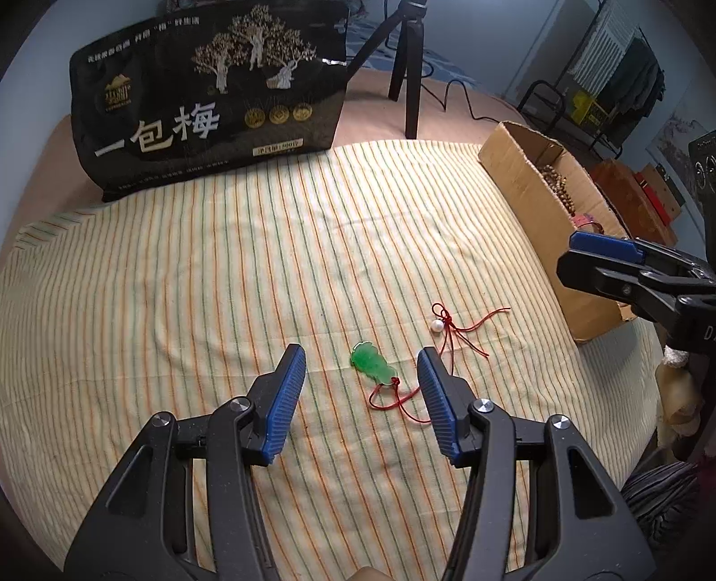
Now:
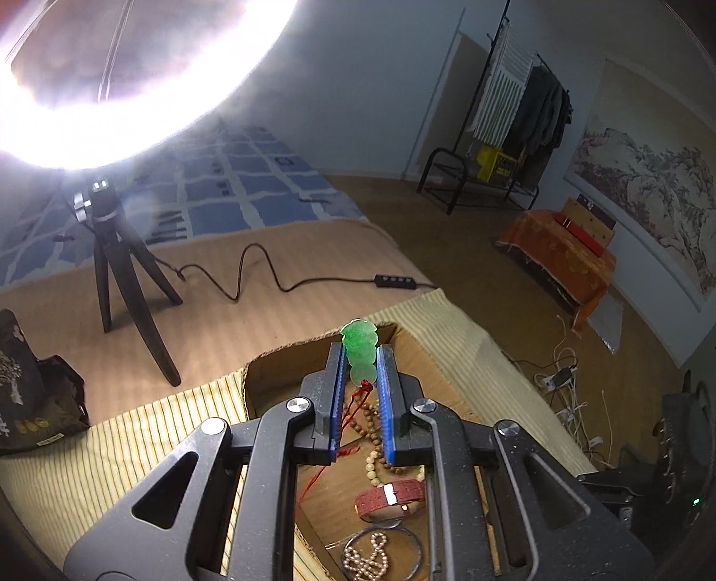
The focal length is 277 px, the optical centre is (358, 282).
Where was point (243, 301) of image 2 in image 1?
[449, 114]
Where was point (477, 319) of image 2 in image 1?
hidden
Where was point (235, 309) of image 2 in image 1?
[446, 115]
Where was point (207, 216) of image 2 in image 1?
[384, 64]
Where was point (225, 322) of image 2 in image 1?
[443, 119]
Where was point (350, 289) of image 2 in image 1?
hidden
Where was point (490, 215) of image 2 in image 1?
[576, 155]
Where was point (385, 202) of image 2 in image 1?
hidden
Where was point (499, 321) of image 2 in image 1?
hidden
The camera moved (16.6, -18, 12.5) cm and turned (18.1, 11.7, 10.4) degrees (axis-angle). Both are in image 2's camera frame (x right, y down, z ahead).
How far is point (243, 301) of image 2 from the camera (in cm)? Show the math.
Same point in image 1: (449, 114)
Lens distortion: too large to triangulate
Estimated depth ≈ 32.7 cm
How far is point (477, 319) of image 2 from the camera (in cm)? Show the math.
Same point in image 1: hidden, so can't triangulate
Estimated depth ≈ 95.8 cm
